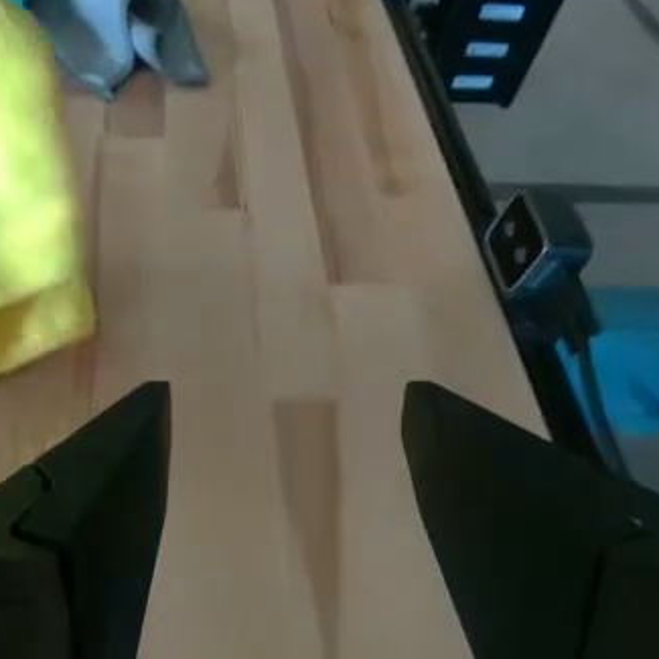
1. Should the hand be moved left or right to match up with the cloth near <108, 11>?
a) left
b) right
a
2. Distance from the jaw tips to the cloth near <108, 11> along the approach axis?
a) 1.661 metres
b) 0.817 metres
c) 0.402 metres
c
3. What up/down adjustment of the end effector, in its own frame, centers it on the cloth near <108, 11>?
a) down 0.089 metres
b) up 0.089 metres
b
